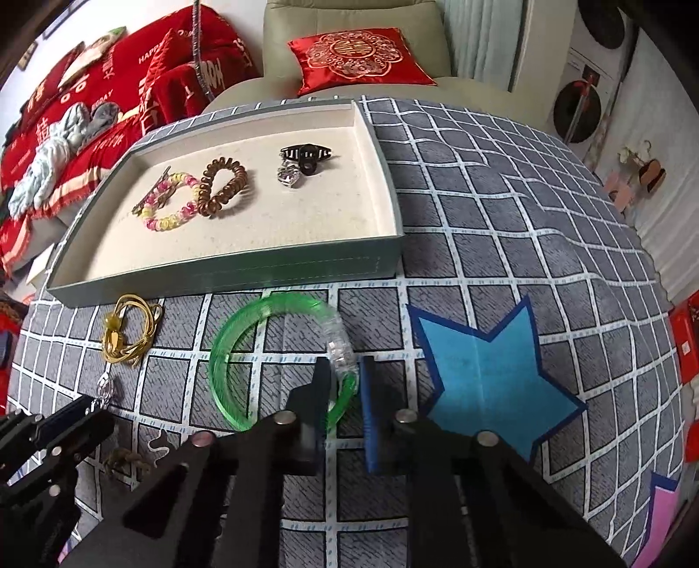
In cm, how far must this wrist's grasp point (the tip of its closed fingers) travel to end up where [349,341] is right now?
1.6

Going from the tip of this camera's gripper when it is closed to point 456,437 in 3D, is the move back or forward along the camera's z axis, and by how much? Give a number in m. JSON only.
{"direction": "back", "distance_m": 0.058}

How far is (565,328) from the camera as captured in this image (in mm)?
133

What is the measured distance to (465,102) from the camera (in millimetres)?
521

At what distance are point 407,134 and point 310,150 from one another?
0.386 feet

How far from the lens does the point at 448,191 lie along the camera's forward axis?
19.6cm

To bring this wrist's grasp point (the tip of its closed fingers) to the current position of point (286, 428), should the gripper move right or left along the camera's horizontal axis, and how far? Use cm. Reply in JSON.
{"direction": "left", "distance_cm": 1.8}

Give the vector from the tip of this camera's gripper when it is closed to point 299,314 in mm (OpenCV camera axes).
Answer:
(-25, -28, 16)

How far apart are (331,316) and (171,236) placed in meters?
0.146

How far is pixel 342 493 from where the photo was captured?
0.328ft

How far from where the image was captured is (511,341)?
13.2cm

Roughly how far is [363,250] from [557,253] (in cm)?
16.0

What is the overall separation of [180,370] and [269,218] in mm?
117

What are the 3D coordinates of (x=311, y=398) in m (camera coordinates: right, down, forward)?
(-0.011, 0.035, 0.089)

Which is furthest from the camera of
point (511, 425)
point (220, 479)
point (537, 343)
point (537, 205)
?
point (537, 205)

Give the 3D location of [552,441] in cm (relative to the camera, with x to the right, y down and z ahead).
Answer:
(11.9, 8.1, 10.1)

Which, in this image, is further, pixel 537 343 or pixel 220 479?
pixel 537 343

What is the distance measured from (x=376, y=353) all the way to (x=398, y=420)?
0.058 meters

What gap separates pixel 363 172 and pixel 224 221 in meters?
0.117

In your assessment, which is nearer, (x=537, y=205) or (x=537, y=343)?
(x=537, y=343)

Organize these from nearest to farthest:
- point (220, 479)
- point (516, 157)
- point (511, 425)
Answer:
point (220, 479), point (511, 425), point (516, 157)

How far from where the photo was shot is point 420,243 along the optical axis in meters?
0.168

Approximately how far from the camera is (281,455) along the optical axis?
6.7 centimetres

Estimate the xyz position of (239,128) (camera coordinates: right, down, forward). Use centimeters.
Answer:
(-11.4, -18.8, 23.9)

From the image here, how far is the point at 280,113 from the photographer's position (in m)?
0.232

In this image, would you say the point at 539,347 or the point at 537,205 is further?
the point at 537,205

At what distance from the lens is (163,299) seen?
15.2cm
